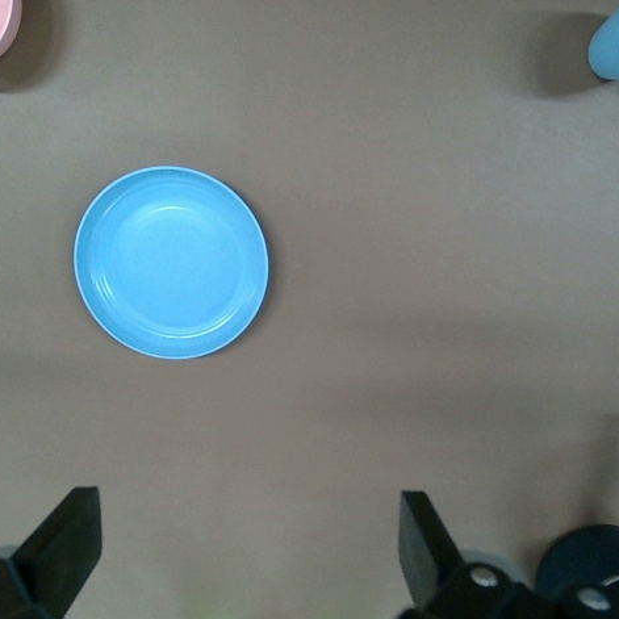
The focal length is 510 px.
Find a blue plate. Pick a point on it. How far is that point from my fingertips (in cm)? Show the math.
Where the fingertips would meet: at (255, 502), depth: about 16.4 cm
Blue plate: at (170, 246), depth: about 53.4 cm
Forward = object depth - fingertip depth = 53.4 - 16.4 = 37.0 cm
Right of the fingertips: about -11.3 cm
Down from the fingertips: about -13.4 cm
Total distance = sqrt(forward^2 + right^2 + down^2) = sqrt(37.0^2 + (-11.3)^2 + (-13.4)^2) = 40.9 cm
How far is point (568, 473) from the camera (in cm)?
60.7
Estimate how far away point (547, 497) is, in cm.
61.5
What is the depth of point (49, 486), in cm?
60.5
